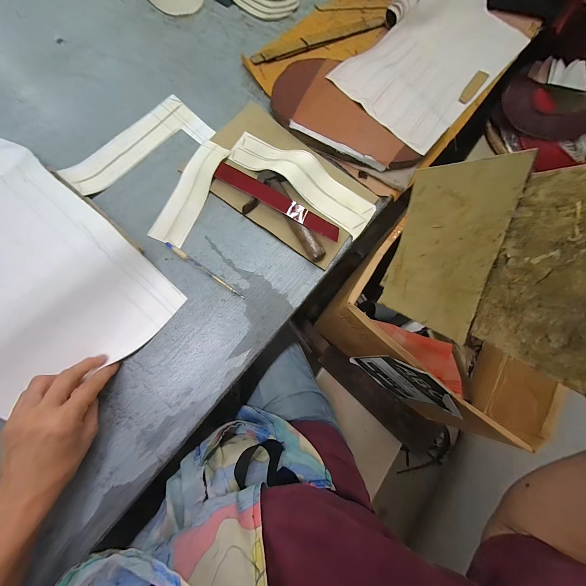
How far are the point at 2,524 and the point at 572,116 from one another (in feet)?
4.473

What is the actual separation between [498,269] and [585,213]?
0.208 feet

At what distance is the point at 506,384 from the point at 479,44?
732 mm

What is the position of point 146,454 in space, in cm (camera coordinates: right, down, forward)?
(-18.7, 20.7, 32.6)

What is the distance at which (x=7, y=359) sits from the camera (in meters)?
0.307

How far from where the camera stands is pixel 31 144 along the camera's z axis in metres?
0.430

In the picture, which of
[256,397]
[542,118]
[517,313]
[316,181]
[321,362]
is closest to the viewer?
[517,313]

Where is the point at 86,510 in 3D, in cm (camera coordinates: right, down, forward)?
(-24.8, 26.1, 30.5)

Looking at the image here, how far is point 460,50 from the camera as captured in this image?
563 millimetres

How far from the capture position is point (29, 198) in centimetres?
33.9

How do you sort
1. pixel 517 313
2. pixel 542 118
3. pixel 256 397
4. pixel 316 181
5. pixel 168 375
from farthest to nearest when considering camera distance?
pixel 542 118, pixel 256 397, pixel 316 181, pixel 168 375, pixel 517 313

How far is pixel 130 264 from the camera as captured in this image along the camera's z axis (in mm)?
360

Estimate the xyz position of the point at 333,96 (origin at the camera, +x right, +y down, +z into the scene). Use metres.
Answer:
(0.074, -0.355, 0.459)

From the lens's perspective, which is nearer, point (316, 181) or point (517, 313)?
point (517, 313)

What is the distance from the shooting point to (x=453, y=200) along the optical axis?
26.5cm

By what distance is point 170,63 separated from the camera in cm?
48.0

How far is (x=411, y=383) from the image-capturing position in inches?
16.82

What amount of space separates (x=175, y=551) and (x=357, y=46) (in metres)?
0.859

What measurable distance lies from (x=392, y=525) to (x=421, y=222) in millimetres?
1065

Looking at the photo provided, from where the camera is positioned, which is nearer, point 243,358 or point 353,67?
point 243,358

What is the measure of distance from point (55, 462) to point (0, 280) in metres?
0.242

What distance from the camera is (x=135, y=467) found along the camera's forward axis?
1.051 ft

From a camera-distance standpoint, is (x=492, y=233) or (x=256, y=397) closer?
(x=492, y=233)
